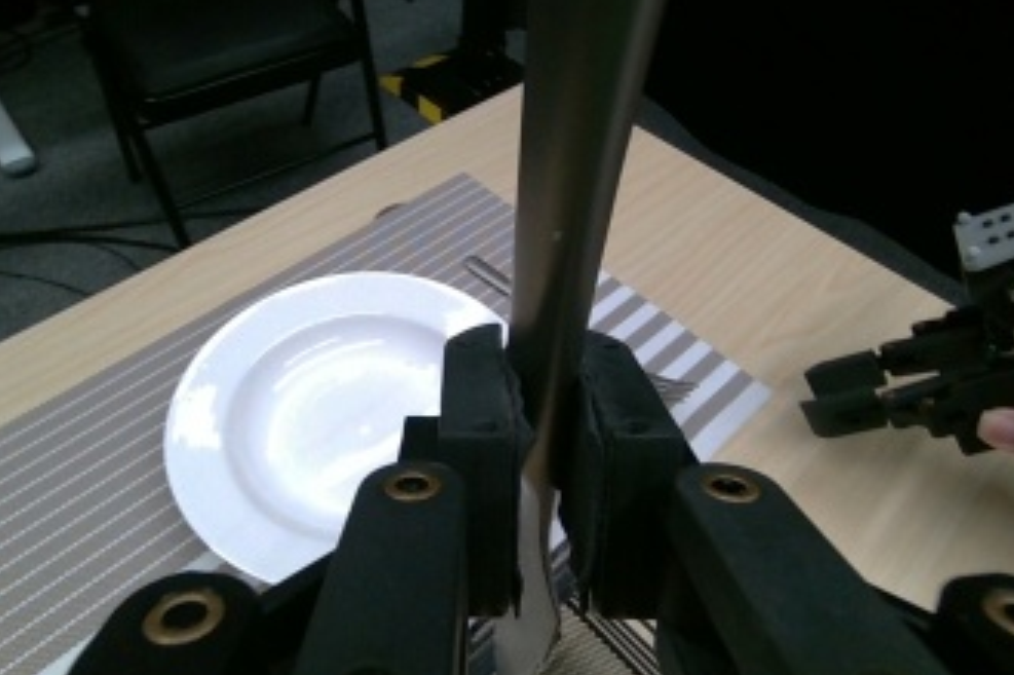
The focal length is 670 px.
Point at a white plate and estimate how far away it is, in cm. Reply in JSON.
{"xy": [306, 380], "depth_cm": 41.7}
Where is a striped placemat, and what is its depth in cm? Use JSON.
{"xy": [35, 528], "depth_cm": 36.1}
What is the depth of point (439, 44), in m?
1.93
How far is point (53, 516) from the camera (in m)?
0.37
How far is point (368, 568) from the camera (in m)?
0.06
